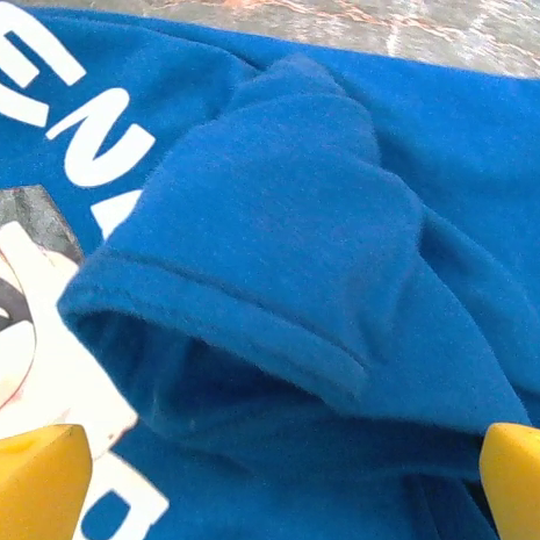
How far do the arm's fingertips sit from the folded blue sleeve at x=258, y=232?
It's 0.044 metres.
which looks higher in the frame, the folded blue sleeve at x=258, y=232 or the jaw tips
In the frame, the folded blue sleeve at x=258, y=232 appears higher than the jaw tips.
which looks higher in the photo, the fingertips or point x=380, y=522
The fingertips are higher in the photo.
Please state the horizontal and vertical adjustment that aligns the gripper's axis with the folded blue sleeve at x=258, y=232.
Move the gripper 0.006 metres left and 0.040 metres up.
